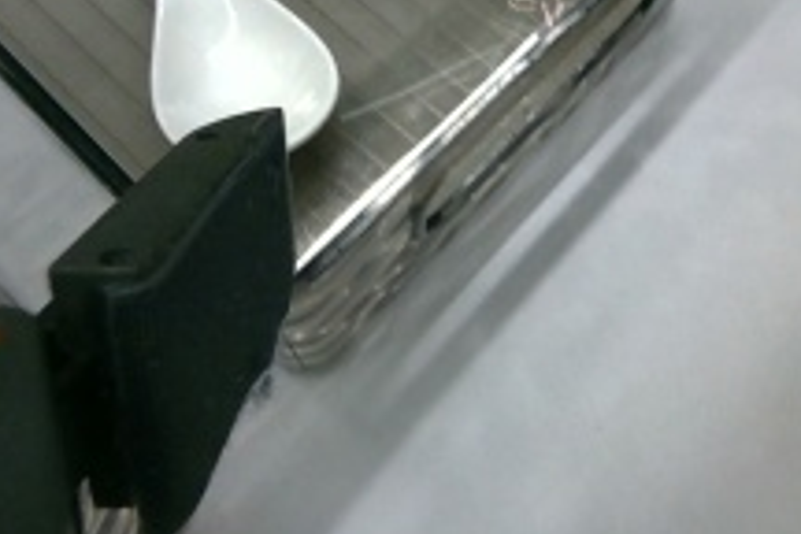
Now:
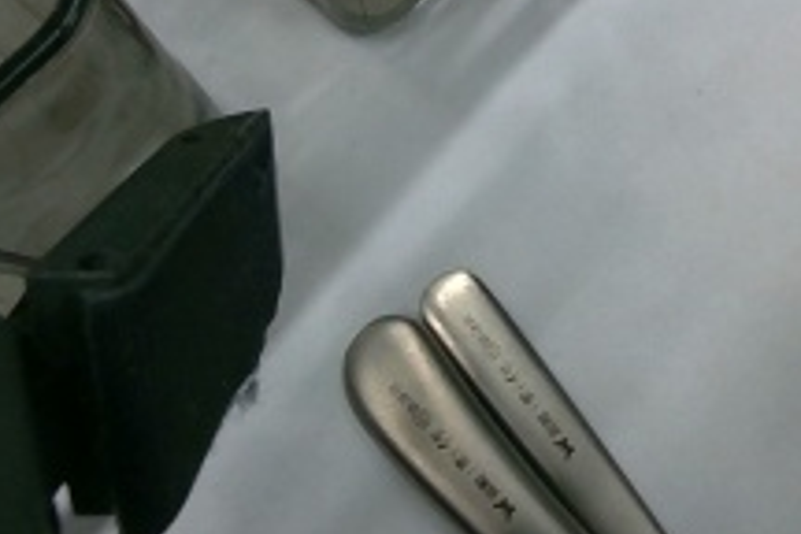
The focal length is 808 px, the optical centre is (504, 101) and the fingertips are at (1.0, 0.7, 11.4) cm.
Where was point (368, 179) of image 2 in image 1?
[300, 517]
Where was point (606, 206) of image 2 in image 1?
out of view
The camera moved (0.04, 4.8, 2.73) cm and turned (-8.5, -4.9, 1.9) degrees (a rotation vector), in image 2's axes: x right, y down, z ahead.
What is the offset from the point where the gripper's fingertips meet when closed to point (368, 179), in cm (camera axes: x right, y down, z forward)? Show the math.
Match in image 1: (300, 517)
Lens distortion: small
With the camera's turn undone = (300, 517) rotated by (8.5, 4.9, -1.9) degrees = (393, 375)
Parallax in y = 375 - 179 = 196 px
Pixels from centre = 375 - 101 = 274 px
Depth = (focal length × move down - pixels from centre × move ahead) / parallax = (808 × 4.8 - 274 × 2.73) / 196 = (3878.4 - 748.02) / 196 = 3130.38 / 196 = 16.0 cm
Right of the camera = (x - centre x) × depth / focal length = (368 - 504) × 16.0 / 808 = -2.7 cm
Down from the camera = (y - centre y) × depth / focal length = (179 - 101) × 16.0 / 808 = 1.5 cm
Offset = (right, down, depth) - fingertips = (-2.7, 1.5, 16.0) - (1.0, 0.7, 11.4) = (-3.7, 0.8, 4.6) cm
Would closing now pinch that exact spot? no
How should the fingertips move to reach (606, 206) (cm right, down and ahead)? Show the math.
Match in image 1: out of view, so can't triangulate
Depth ≈ 15.5 cm
Right of the camera = (x - centre x) × depth / focal length = (606 - 504) × 15.5 / 808 = 2.0 cm
Down from the camera = (y - centre y) × depth / focal length = (206 - 101) × 15.5 / 808 = 2.0 cm
Offset = (right, down, depth) - fingertips = (2.0, 2.0, 15.5) - (1.0, 0.7, 11.4) = (1.0, 1.3, 4.1) cm
Would closing now pinch that exact spot? no
